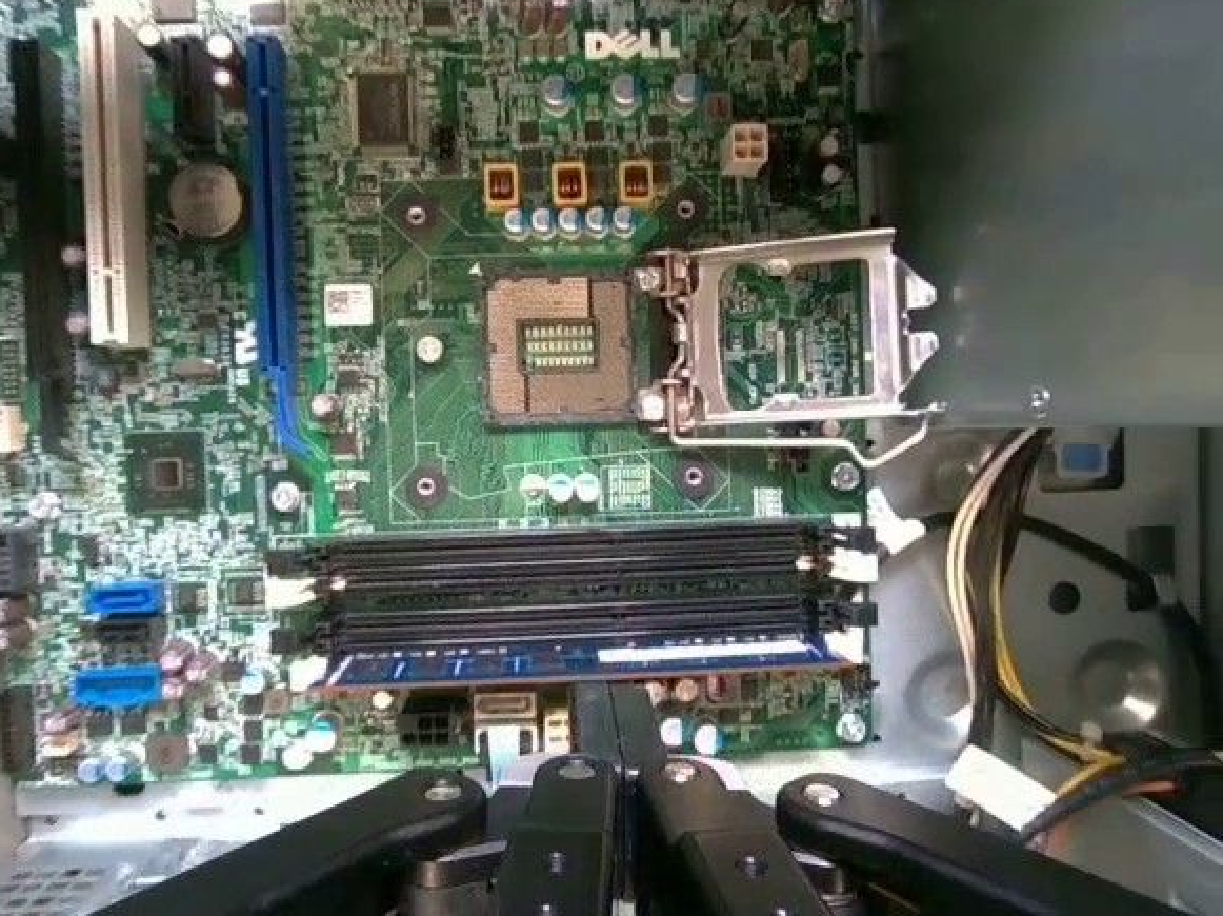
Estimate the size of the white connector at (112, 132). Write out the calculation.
Physical size ≈ 8.6 cm
Edge pixels: (108, 14), (120, 349)
Apparent size = √((120 - 108)² + (349 - 14)²) = 335 px
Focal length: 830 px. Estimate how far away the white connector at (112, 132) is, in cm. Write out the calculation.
Distance = focal length × physical size / apparent size = 830 × 8.6 / 335 = 21.3 cm
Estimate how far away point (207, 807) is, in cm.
24.3
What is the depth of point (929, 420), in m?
0.214
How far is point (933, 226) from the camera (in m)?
0.210
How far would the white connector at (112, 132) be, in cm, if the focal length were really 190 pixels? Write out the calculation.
Distance = focal length × physical size / apparent size = 190 × 8.6 / 335 = 4.9 cm
